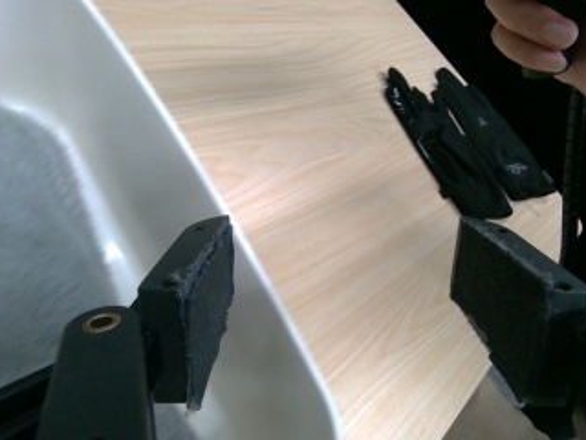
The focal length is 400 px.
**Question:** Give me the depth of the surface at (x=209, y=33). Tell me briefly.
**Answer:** The depth is 14.8 inches.

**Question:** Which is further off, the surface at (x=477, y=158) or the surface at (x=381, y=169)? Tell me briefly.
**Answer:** My answer is the surface at (x=477, y=158).

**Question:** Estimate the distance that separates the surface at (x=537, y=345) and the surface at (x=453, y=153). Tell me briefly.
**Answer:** ~16.2 inches

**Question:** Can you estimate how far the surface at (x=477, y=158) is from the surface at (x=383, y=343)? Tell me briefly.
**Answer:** 11.1 inches

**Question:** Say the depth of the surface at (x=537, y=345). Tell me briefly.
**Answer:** It's about 2.7 inches away.

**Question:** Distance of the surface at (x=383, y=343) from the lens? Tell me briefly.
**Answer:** Its depth is about 11.4 inches.

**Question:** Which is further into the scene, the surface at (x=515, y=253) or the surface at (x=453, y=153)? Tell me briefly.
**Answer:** That's the surface at (x=453, y=153).

